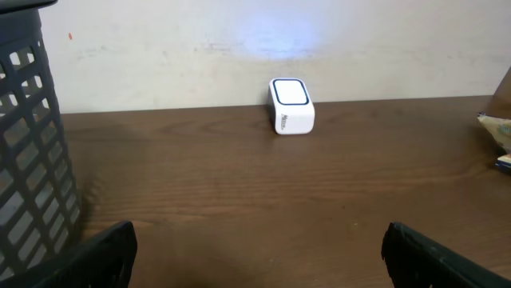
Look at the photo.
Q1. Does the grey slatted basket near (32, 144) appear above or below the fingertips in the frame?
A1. Above.

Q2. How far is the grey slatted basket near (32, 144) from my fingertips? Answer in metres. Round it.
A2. 0.23 metres.

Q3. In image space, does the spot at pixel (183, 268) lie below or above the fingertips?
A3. Below.

